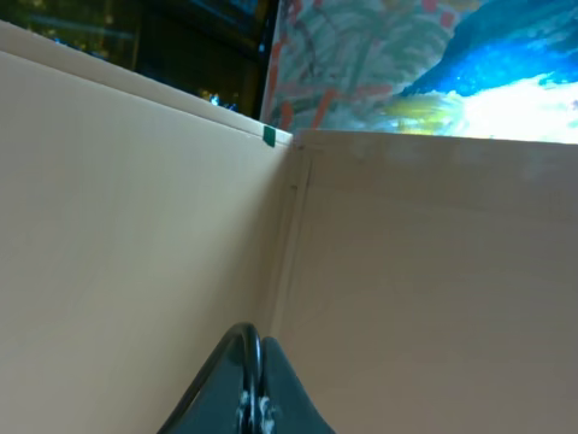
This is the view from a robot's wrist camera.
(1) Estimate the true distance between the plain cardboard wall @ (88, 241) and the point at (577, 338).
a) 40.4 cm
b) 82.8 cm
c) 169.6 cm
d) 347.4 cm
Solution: b) 82.8 cm
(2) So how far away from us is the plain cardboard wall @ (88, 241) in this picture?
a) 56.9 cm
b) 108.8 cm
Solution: a) 56.9 cm
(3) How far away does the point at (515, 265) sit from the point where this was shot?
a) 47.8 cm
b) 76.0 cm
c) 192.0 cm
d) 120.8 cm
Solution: b) 76.0 cm
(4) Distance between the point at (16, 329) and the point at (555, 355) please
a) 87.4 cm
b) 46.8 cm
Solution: a) 87.4 cm
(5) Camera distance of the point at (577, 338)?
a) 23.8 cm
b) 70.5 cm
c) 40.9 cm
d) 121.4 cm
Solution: b) 70.5 cm
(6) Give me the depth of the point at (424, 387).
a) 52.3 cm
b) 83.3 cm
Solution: b) 83.3 cm
